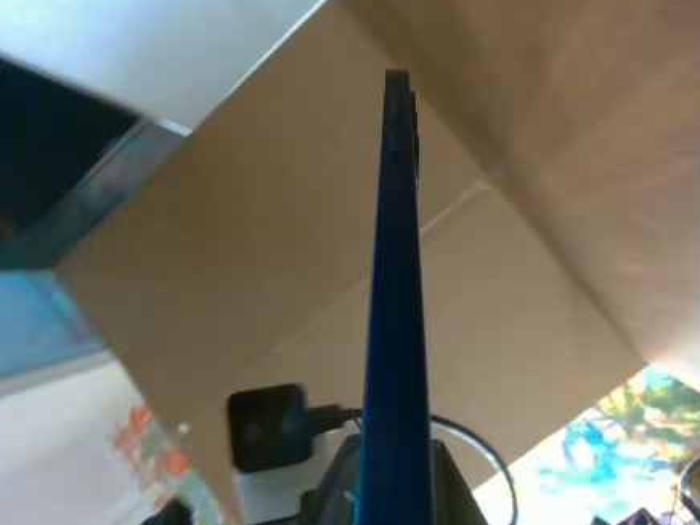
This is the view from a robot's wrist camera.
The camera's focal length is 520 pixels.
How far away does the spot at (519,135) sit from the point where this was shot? 49.9 cm.
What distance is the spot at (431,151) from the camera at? 85.3 cm.
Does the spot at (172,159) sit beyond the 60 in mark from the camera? No.
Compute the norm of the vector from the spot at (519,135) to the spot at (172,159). 69.6 cm.
